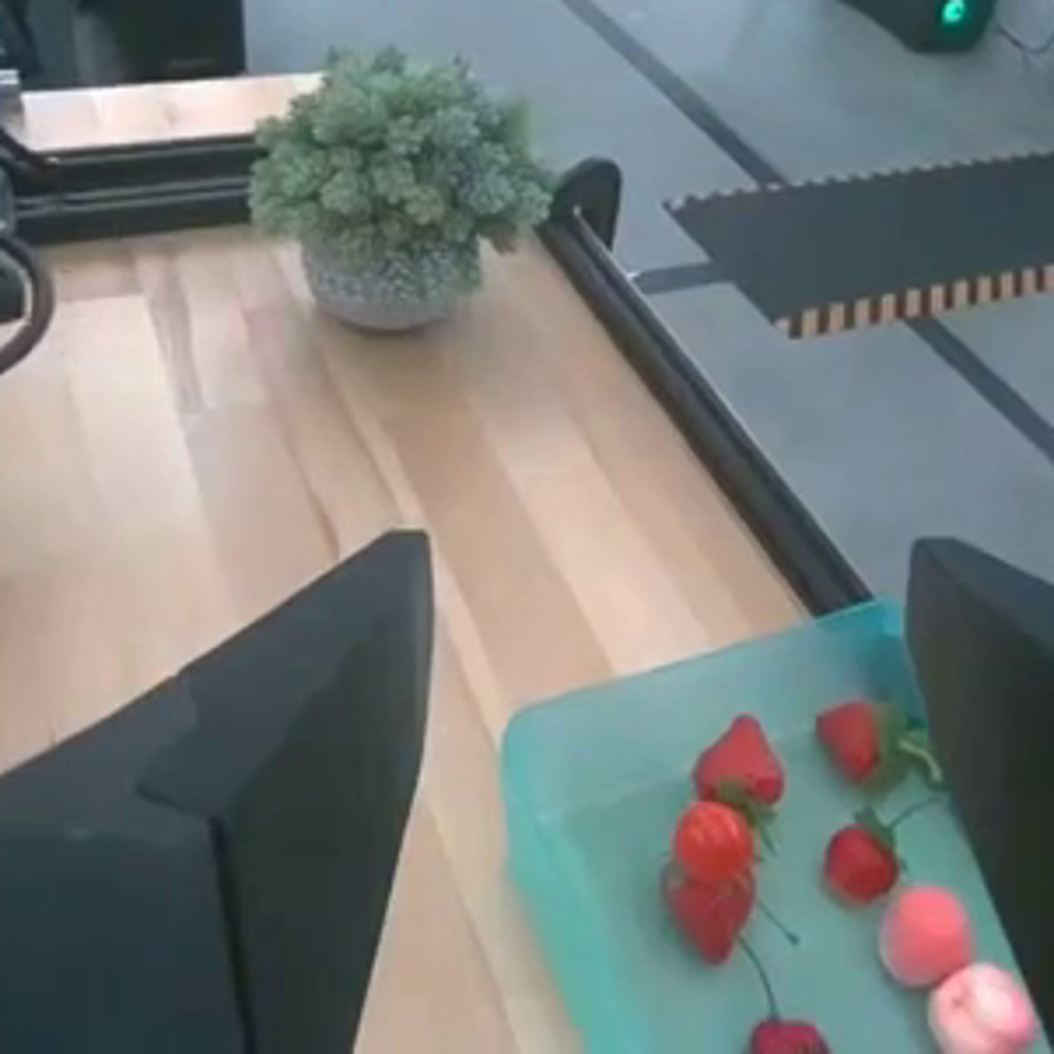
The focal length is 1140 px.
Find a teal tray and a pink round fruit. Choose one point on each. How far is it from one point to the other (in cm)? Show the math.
Teal tray: pixel (600, 751), depth: about 41.0 cm
Pink round fruit: pixel (926, 943), depth: about 38.1 cm
Gap across the image: about 12.2 cm
Depth gap = 41.0 - 38.1 = 2.9 cm
Total distance = sqrt(gap across the image^2 + depth gap^2) = sqrt(12.2^2 + 2.9^2) = 12.5 cm
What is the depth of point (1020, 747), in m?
0.085
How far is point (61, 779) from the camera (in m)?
0.061
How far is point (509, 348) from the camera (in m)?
0.638
